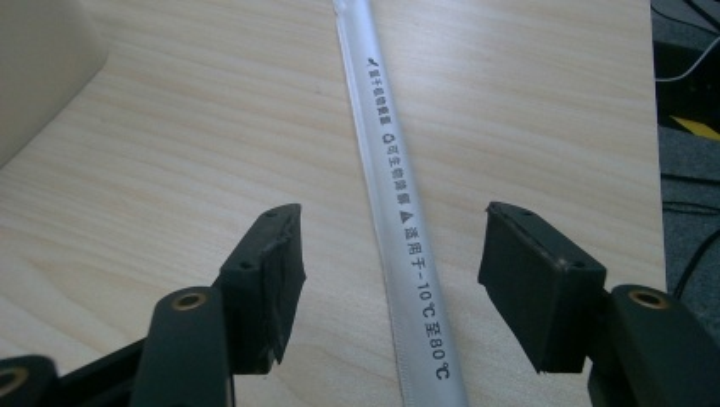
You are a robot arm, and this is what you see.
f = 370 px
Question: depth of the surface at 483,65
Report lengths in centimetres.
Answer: 19.1 cm

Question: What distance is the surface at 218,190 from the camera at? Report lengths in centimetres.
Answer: 15.4 cm

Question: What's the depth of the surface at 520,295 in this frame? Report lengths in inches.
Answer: 3.2 in

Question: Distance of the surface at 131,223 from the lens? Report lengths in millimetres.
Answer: 147 mm

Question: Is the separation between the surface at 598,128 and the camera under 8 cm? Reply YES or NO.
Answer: NO

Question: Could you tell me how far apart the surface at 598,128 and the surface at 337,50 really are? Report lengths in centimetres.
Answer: 13.5 cm

